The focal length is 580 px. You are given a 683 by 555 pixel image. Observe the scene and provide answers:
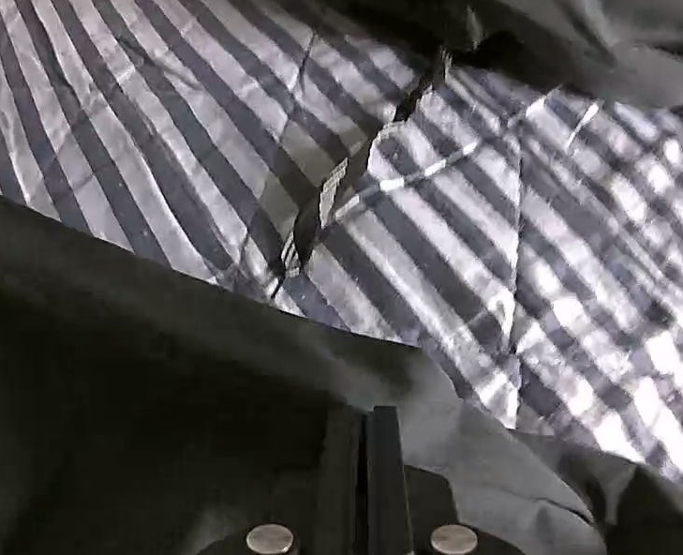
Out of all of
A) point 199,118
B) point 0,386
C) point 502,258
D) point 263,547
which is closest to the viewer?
point 263,547

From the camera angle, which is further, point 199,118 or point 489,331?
point 199,118

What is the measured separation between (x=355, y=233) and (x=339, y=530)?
0.140 metres

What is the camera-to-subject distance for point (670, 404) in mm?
175

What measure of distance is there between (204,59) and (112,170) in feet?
0.245

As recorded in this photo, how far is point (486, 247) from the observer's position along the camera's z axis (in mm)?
206

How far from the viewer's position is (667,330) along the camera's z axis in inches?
7.45

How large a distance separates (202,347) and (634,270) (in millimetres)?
160

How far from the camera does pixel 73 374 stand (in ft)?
0.536

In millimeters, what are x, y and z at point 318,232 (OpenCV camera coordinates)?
(-9, -16, 209)

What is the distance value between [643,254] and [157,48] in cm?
24.5

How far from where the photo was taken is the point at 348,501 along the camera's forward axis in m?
0.087

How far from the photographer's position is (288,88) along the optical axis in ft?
0.812

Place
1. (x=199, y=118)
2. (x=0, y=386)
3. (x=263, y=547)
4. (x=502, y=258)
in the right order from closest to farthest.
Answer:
(x=263, y=547)
(x=0, y=386)
(x=502, y=258)
(x=199, y=118)

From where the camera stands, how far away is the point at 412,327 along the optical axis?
19.1 centimetres

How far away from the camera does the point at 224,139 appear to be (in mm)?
232

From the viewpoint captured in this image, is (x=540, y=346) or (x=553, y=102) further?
(x=553, y=102)

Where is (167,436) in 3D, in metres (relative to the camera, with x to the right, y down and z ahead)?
(-0.050, 0.045, 0.155)

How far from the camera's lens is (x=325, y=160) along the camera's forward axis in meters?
0.225

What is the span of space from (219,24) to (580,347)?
22.9 centimetres

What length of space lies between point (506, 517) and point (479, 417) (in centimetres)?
2.9

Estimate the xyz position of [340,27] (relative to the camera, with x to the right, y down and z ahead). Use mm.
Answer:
(-1, -125, 270)

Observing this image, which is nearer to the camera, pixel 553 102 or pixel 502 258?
pixel 502 258
